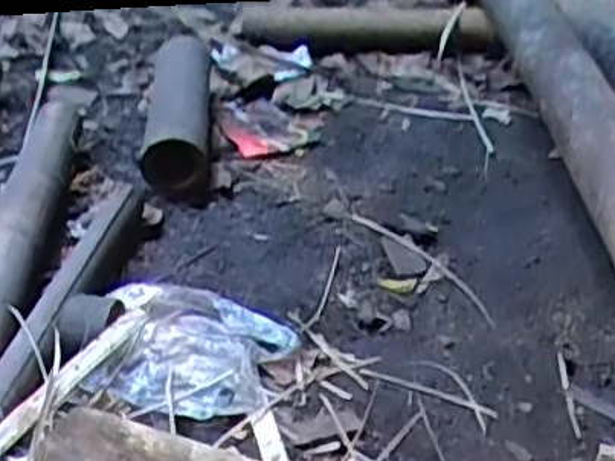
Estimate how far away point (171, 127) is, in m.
1.254
